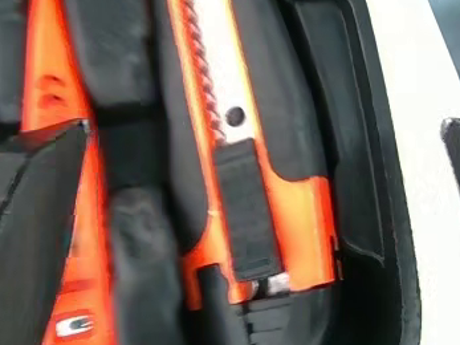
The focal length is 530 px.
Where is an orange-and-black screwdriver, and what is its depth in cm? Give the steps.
Pixel: (247, 162)
Edge pixels: (166, 103), (305, 83)
Size in the image = sqrt((305 - 166)^2 + (103 - 83)^2) = 140 px
True size: about 3.4 cm
Distance = focal length * true size / size in the image = 530 * 3.4 / 140 = 12.9 cm
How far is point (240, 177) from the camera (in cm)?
11.9
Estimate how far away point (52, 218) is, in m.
0.08
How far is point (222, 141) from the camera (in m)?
0.12
